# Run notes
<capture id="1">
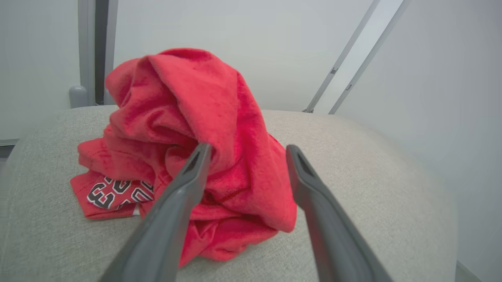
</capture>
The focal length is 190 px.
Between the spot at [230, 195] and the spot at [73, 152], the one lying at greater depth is the spot at [73, 152].
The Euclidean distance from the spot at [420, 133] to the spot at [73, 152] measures 104.4cm.
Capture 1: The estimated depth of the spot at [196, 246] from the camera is 14.2cm.
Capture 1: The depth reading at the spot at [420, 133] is 75.1cm.
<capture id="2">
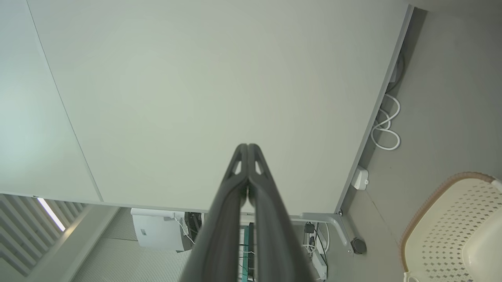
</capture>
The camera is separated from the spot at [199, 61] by 61.6cm.
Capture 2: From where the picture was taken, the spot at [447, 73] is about 48.8cm away.
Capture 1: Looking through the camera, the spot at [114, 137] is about 14.9cm away.
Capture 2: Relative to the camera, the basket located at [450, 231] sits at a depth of 39.7cm.
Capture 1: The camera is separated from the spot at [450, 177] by 67.4cm.
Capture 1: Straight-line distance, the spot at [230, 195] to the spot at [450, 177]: 92.6cm.
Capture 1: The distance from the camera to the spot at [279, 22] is 71.3cm.
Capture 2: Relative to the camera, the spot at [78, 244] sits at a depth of 243.7cm.
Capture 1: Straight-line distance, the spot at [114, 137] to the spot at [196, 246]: 10.7cm.
